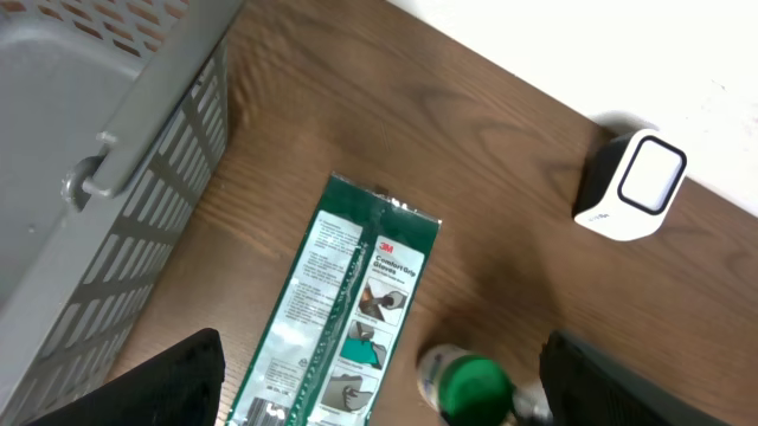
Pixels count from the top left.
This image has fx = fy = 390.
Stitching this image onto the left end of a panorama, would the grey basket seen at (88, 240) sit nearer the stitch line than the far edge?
no
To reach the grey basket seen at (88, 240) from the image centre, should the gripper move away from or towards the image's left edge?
towards
